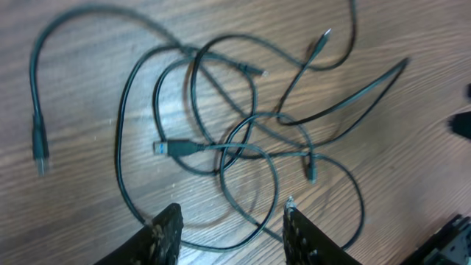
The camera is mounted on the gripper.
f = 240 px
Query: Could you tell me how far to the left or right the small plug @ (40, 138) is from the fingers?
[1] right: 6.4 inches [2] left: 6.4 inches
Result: [2]
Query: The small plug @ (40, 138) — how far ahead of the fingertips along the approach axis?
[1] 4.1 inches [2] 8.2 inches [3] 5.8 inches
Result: [1]
